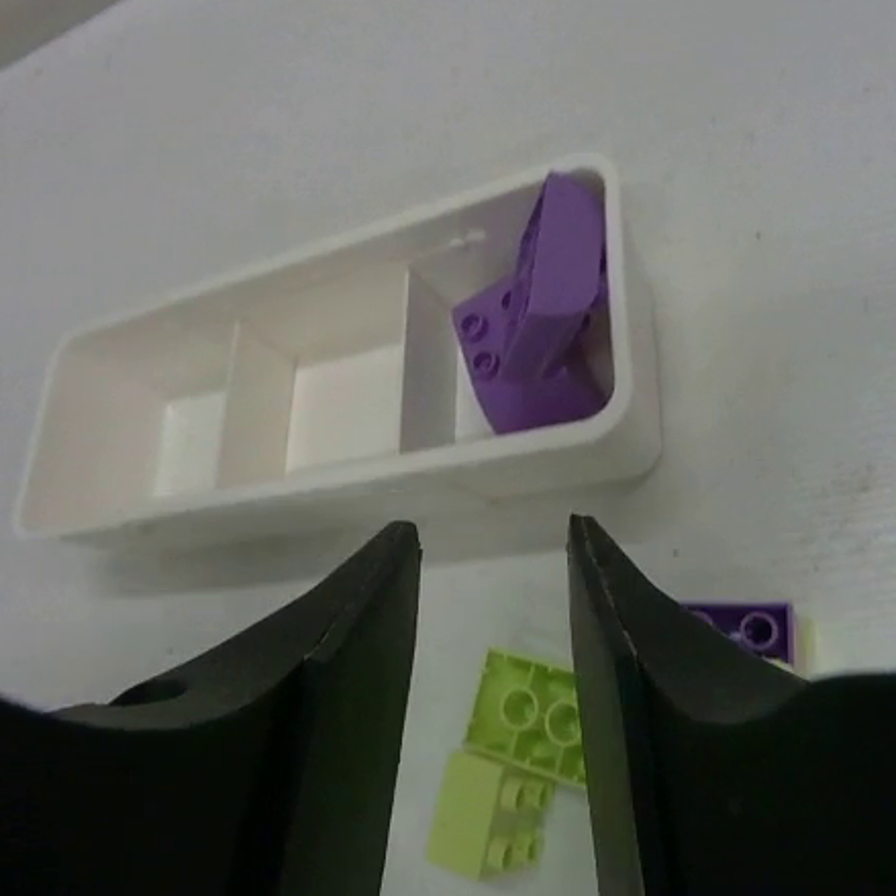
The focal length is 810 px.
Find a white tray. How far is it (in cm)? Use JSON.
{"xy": [335, 484], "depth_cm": 25.6}
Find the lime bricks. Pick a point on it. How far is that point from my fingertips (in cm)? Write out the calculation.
Where the fingertips would meet: pixel (491, 537), depth ~ 14.9 cm
Lime bricks: pixel (521, 756), depth ~ 24.2 cm
Forward = object depth - fingertip depth = 24.2 - 14.9 = 9.3 cm
Right of the fingertips ~ 0.6 cm
Down from the fingertips ~ 7.8 cm
Total distance = sqrt(forward**2 + right**2 + down**2) = sqrt(9.3**2 + 0.6**2 + 7.8**2) = 12.2 cm
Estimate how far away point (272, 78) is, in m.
0.47
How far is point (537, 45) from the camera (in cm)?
37.3
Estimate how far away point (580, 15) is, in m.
0.37
